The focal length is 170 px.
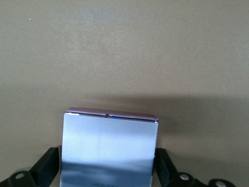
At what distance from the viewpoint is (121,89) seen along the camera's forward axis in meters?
0.14

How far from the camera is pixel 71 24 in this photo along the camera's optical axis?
0.462ft

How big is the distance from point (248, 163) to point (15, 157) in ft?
0.68

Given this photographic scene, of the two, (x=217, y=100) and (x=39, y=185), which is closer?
(x=39, y=185)

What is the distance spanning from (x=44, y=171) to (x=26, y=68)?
8.8 cm

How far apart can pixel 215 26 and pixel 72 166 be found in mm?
160

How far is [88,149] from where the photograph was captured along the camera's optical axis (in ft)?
0.43

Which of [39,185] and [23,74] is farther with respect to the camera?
[23,74]

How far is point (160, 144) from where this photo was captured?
0.15 metres

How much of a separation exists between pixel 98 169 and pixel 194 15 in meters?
0.14

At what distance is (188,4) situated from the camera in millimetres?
134

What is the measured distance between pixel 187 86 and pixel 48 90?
120 mm

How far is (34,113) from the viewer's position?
0.15 m

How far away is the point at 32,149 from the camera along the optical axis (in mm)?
154

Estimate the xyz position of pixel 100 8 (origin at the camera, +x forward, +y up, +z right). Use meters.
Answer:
(0.138, 0.071, -0.020)

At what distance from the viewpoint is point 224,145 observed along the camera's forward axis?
142 millimetres

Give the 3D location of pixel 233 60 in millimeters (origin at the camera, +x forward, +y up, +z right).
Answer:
(135, 26, 87)

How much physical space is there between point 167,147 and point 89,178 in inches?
2.72

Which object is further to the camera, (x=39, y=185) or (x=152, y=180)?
(x=152, y=180)

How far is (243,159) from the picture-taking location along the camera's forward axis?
14.2 centimetres

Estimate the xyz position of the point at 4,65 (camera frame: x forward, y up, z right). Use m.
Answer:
(0.148, 0.025, -0.109)
